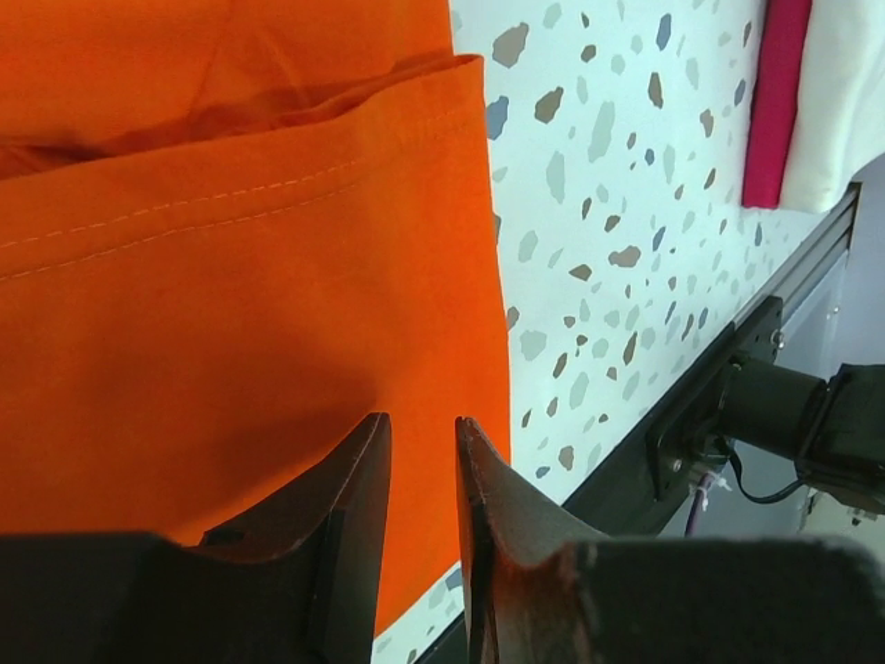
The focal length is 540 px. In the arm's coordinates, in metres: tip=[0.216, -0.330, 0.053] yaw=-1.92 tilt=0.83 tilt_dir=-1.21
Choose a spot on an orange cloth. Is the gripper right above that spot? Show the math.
Orange cloth: at (246, 235)
Where the gripper would land: (369, 393)
Offset right in the picture ≈ -0.034 m
Offset up in the picture ≈ 0.053 m
Picture right, in the arm's axes = (cos(yaw), sin(yaw)) = (cos(-1.92), sin(-1.92)) = (-0.342, -0.940)
Picture up, in the arm's axes = (-sin(yaw), cos(yaw)) = (0.940, -0.342)
Move = offset right × picture right + offset up × picture up = -0.034 × (-0.342, -0.940) + 0.053 × (0.940, -0.342) = (0.061, 0.014) m
New position = tip + move = (0.216, -0.330) + (0.061, 0.014) = (0.277, -0.316) m
Distance to move = √(0.061² + 0.014²) = 0.063 m
Lined up (within 0.02 m)? 0.063 ≥ 0.02, so no
